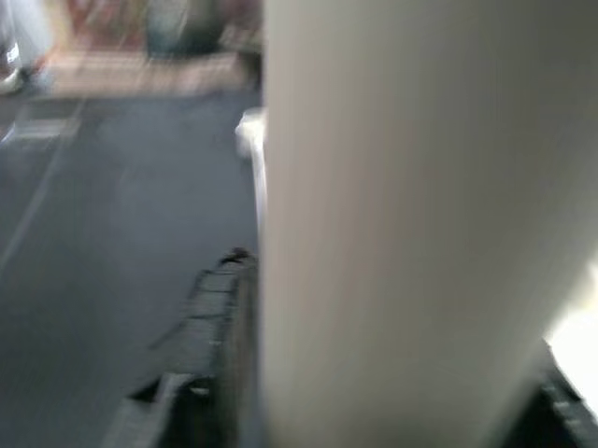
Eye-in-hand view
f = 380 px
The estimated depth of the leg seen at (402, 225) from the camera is 0.043 meters.
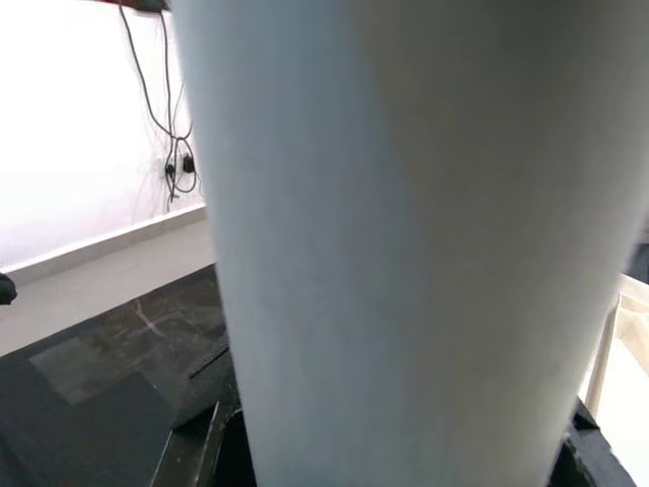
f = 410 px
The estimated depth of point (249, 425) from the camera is 0.062 meters.
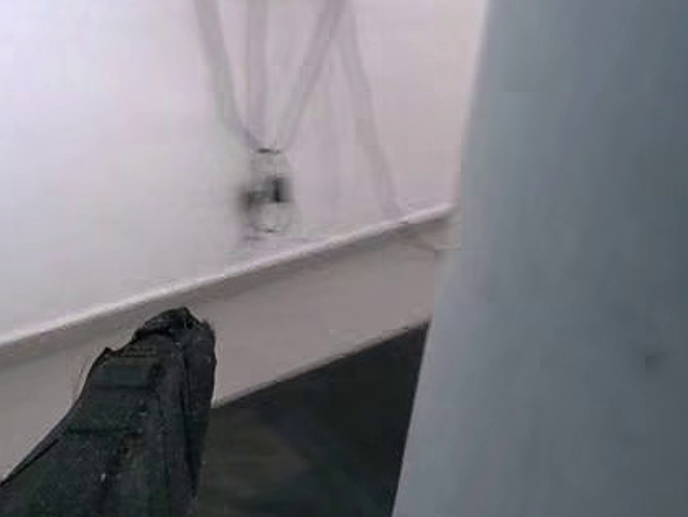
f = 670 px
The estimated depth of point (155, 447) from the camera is 0.075 meters.
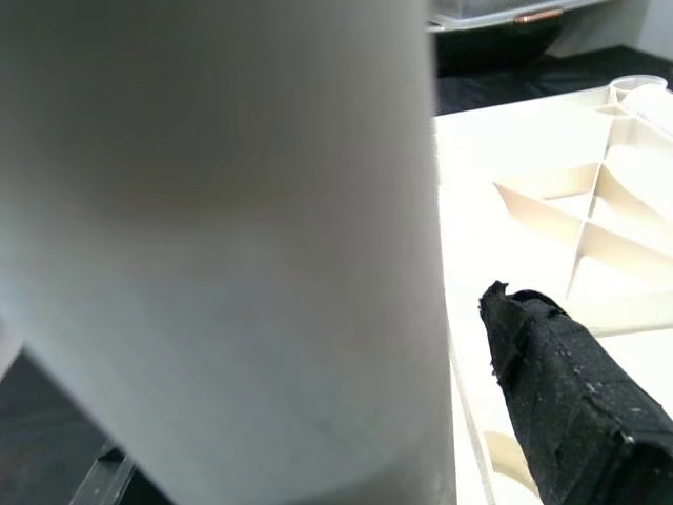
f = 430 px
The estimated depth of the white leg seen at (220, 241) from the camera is 0.043 meters.
